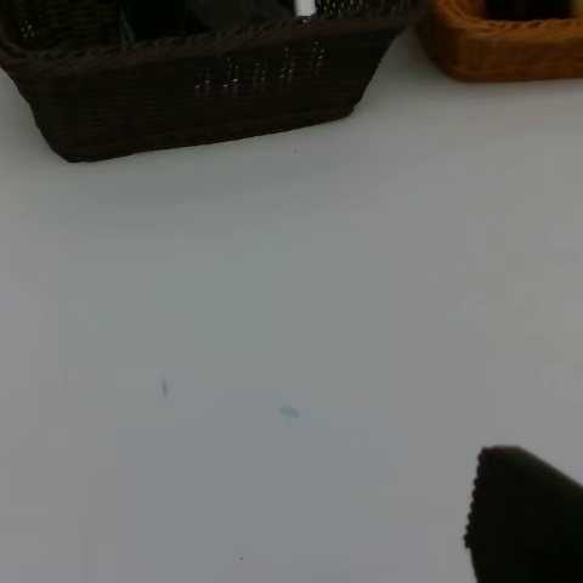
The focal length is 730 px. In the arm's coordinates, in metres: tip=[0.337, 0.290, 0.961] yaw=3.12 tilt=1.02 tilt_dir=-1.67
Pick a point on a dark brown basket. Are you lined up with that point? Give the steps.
Dark brown basket: at (194, 91)
Going straight down, the gripper lands: below the picture
Error right in the picture ≈ 0.021 m
Error up in the picture ≈ 0.360 m
Picture right, in the arm's axes = (cos(yaw), sin(yaw)) = (cos(3.12), sin(3.12)) = (-1.000, 0.022)
Picture up, in the arm's axes = (-sin(yaw), cos(yaw)) = (-0.022, -1.000)
Move = error right × picture right + error up × picture up = 0.021 × (-1.000, 0.022) + 0.360 × (-0.022, -1.000) = (-0.029, -0.360) m
Goal = tip + move = (0.337, 0.290) + (-0.029, -0.360) = (0.308, -0.070) m
Length of the move = √((-0.029)² + (-0.360)²) = 0.361 m
Lined up (within 0.02 m)? 0.361 ≥ 0.02, so no
